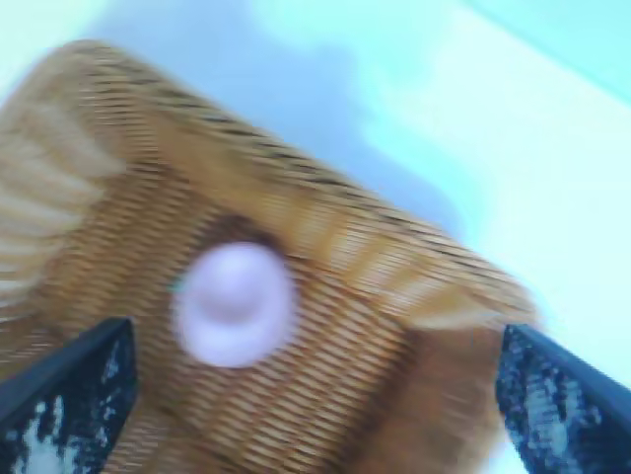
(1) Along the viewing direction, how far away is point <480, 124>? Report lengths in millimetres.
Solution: 318 millimetres.
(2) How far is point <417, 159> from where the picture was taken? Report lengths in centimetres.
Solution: 31.9 centimetres.
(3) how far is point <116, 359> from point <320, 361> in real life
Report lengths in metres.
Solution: 0.211 metres.
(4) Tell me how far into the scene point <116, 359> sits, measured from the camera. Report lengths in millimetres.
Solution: 110 millimetres.
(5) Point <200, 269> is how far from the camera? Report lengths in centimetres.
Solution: 30.7 centimetres.
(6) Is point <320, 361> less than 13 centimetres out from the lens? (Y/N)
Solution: N.
